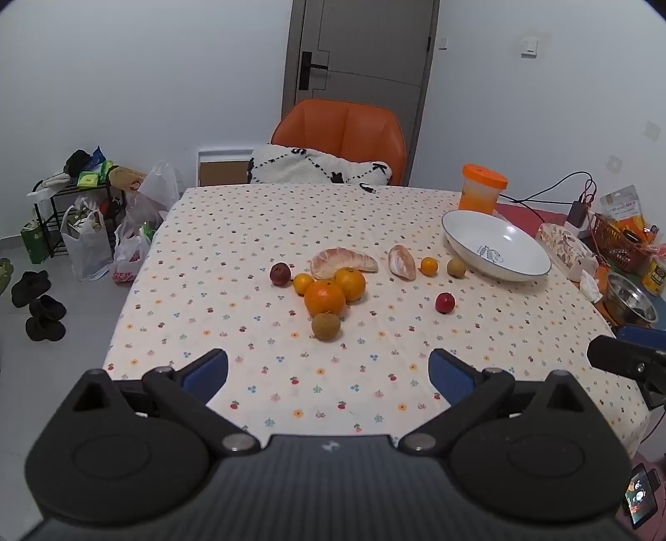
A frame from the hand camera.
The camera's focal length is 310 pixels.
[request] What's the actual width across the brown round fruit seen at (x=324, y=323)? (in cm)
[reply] 2.7
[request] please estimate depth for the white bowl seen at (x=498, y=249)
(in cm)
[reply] 48.6
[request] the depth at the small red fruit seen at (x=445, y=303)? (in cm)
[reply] 33.9
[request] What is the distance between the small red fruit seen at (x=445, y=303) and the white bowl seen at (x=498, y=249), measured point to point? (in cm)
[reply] 23.3
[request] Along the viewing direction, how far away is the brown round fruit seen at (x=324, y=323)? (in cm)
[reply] 28.7
